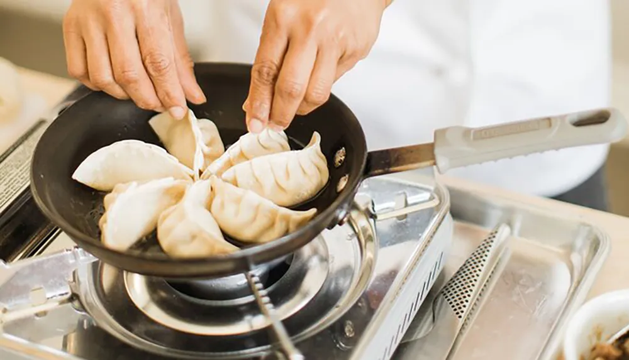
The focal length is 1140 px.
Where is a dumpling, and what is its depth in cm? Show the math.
Location: (129, 165)
Opposite edges: (75, 170), (189, 169)
Span in the image = sqrt((189 - 75)^2 + (170 - 169)^2) = 114 px
Actual span: about 8.7 cm
Distance = focal length * actual span / span in the image = 1140 * 8.7 / 114 = 87.0 cm
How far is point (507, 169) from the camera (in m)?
1.058
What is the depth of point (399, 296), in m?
0.806
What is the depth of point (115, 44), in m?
0.853
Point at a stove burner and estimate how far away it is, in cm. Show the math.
Location: (233, 307)
Opposite edges: (137, 307), (324, 281)
Span in the image = sqrt((324 - 137)^2 + (307 - 281)^2) = 189 px
Actual span: about 13.5 cm
Distance = focal length * actual span / span in the image = 1140 * 13.5 / 189 = 81.4 cm
